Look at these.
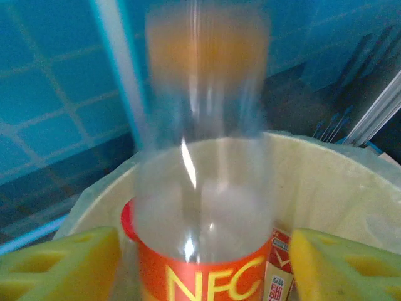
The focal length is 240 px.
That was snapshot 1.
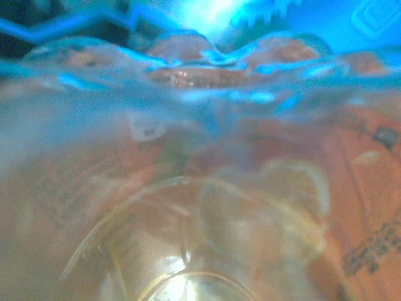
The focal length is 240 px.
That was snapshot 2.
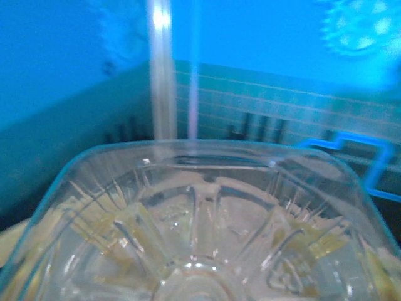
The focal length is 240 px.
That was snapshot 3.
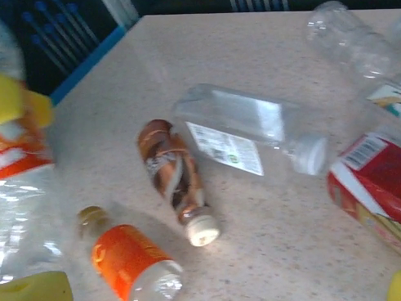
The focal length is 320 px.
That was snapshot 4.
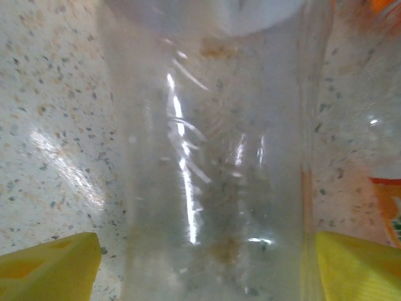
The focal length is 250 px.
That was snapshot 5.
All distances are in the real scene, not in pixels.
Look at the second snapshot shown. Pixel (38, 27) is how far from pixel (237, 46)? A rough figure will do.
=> 411mm
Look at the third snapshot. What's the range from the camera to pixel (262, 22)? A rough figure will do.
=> 500mm
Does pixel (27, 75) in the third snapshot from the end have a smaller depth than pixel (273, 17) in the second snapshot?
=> yes
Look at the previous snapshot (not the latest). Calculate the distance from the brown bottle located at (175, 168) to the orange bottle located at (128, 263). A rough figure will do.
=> 111mm
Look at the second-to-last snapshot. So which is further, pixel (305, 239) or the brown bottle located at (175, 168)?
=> the brown bottle located at (175, 168)
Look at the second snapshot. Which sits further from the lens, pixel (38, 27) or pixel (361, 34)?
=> pixel (361, 34)
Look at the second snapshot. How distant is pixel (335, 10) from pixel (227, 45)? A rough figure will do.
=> 247mm
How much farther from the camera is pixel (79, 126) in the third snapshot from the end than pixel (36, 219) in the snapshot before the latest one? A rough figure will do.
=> 283mm
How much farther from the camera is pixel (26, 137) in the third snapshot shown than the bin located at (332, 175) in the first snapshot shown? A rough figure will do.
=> 137mm
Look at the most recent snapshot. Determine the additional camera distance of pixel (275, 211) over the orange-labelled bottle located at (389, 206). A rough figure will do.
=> 26mm
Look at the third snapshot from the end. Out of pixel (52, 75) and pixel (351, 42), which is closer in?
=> pixel (52, 75)
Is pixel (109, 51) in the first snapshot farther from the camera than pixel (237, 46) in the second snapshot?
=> no
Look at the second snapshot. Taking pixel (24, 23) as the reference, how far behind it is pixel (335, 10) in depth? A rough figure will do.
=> 76mm
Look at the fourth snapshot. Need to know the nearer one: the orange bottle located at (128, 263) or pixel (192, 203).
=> the orange bottle located at (128, 263)
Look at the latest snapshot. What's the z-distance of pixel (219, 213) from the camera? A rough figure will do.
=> 107mm
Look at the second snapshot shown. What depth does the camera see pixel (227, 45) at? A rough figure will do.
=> 558mm
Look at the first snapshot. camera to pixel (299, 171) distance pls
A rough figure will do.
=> 218mm
